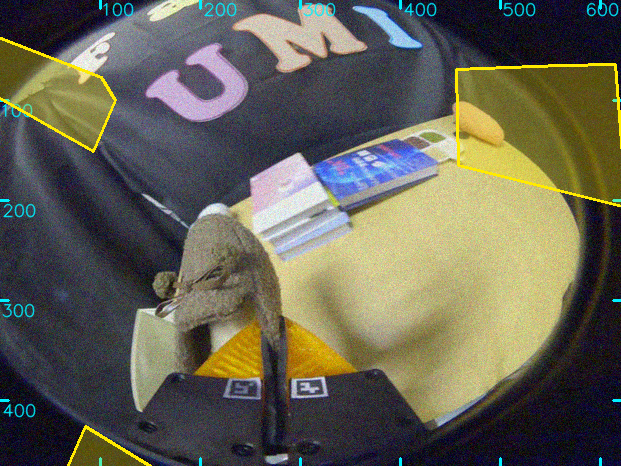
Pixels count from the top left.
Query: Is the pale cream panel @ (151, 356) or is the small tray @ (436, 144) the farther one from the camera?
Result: It would be the small tray.
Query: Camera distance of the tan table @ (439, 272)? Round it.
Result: Its depth is about 0.30 m.
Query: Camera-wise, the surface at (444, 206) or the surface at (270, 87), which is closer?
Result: It's the surface at (444, 206).
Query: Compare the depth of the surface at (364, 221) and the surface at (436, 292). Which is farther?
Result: The surface at (364, 221), by depth.
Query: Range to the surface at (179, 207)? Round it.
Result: Looks like 0.75 m.
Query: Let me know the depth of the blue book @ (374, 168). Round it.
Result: Close to 0.44 m.
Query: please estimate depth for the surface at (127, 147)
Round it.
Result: 0.49 m from the camera.
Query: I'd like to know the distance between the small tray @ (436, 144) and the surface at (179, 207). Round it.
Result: ~0.96 m
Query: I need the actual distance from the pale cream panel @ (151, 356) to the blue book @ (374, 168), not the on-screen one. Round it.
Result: It comes to 0.64 m.
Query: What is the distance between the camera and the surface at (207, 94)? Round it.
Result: Looks like 0.48 m.
